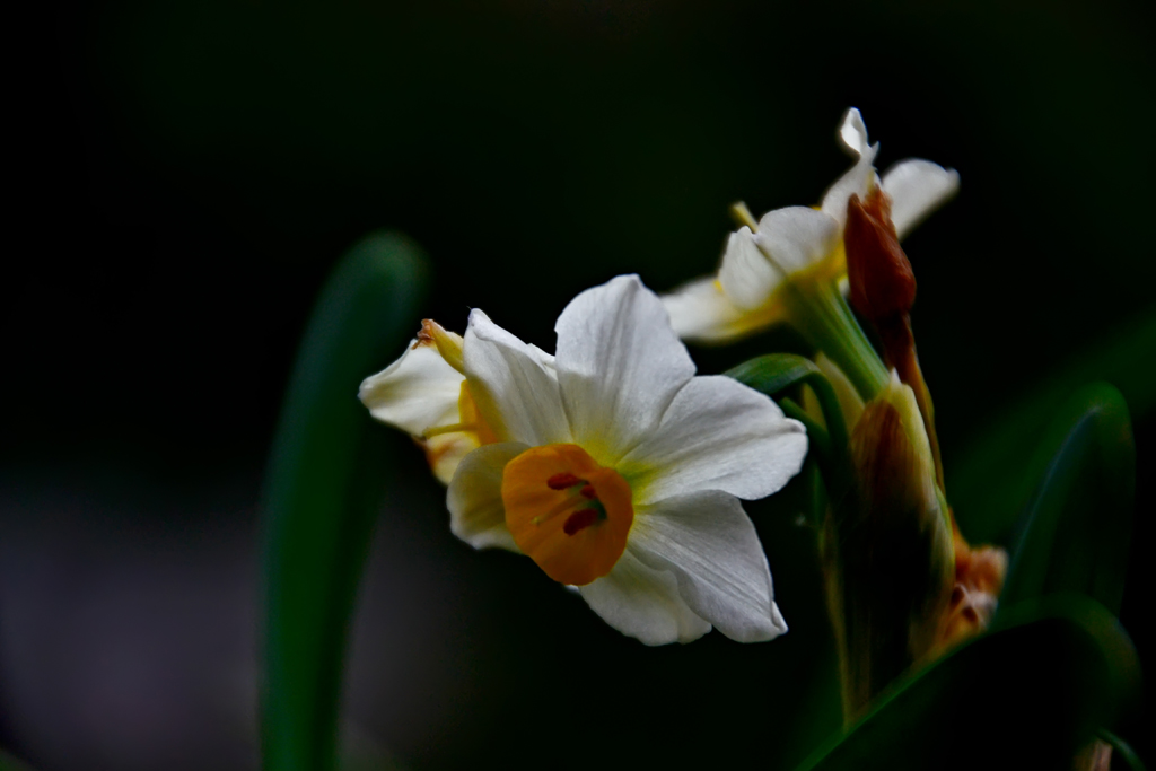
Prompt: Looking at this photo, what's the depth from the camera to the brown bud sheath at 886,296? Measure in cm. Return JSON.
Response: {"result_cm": 13.6}

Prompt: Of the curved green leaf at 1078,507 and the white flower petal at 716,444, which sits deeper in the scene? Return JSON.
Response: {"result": "curved green leaf"}

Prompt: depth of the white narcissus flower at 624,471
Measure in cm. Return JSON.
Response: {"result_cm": 12.7}

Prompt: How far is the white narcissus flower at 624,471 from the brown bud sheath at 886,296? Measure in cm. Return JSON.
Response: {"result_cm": 3.4}

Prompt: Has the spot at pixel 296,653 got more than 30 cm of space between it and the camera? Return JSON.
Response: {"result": false}

